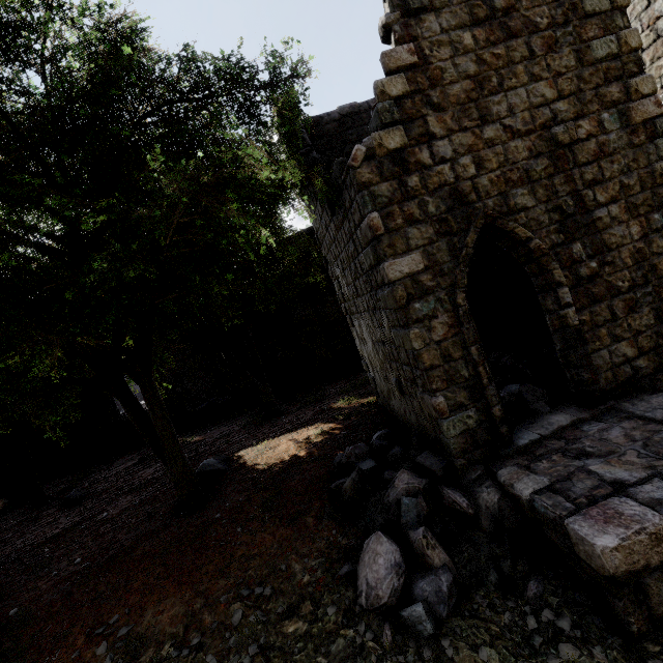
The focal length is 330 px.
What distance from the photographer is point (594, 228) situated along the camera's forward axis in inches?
241

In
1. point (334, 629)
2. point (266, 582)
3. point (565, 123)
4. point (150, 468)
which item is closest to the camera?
point (334, 629)

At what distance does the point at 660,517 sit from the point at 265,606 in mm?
5376

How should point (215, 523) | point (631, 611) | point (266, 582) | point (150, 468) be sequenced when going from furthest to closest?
1. point (150, 468)
2. point (215, 523)
3. point (266, 582)
4. point (631, 611)

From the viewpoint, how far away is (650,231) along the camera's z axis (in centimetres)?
627

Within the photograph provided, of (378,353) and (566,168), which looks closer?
(566,168)

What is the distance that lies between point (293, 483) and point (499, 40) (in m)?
9.67

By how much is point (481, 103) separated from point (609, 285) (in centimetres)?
408

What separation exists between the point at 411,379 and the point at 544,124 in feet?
17.3

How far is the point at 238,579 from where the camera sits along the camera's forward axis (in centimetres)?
565

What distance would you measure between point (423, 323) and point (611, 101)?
548 cm

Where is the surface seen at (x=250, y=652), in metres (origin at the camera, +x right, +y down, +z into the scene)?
(-1.12, 4.40, 4.55)

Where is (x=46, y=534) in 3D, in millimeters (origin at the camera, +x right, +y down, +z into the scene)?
(-7977, 5661, 9266)

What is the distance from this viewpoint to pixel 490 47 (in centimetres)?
585

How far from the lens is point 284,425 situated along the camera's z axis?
1255 centimetres

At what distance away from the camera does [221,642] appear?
15.7 ft

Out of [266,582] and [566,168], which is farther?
[566,168]

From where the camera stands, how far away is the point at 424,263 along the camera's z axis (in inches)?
227

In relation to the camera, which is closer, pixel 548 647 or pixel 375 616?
pixel 548 647

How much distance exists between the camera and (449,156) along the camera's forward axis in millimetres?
5789

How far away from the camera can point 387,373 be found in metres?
8.57

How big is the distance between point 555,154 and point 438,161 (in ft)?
7.34

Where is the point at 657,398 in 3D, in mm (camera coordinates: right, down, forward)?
(5724, 1174, 5824)
